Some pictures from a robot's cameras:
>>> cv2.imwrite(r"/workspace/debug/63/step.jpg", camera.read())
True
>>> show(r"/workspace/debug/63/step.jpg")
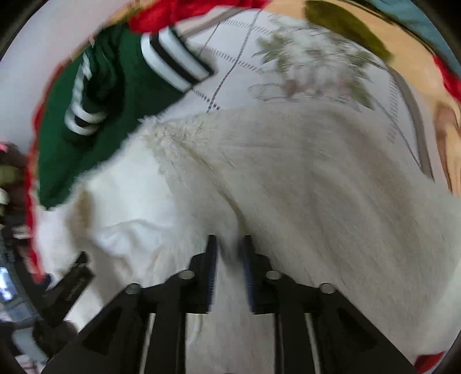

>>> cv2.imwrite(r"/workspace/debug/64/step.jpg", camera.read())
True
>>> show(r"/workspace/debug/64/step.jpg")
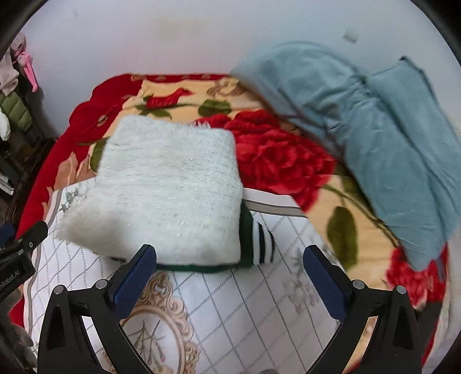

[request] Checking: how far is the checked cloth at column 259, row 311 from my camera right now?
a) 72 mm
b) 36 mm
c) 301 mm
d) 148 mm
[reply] c
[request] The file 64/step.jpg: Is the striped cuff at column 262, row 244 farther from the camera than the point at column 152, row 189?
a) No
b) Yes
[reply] b
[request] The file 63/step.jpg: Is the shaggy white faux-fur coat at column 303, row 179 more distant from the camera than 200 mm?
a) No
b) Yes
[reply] a
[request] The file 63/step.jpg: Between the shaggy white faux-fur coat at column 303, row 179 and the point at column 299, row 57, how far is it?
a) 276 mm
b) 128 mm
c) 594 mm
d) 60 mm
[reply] b
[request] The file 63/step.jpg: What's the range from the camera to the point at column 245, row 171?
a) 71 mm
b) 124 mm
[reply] b
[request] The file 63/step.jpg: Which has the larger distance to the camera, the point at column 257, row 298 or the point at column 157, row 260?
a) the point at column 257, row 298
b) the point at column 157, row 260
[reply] b
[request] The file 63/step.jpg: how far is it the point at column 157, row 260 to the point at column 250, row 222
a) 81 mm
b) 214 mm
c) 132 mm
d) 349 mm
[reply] a
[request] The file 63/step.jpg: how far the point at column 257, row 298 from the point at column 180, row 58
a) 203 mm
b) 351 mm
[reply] a
